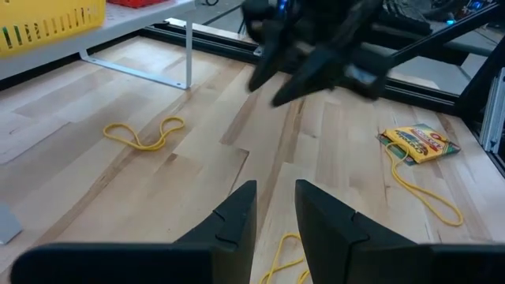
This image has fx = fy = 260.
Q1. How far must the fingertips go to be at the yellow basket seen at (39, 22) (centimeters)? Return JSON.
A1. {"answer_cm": 20.1}

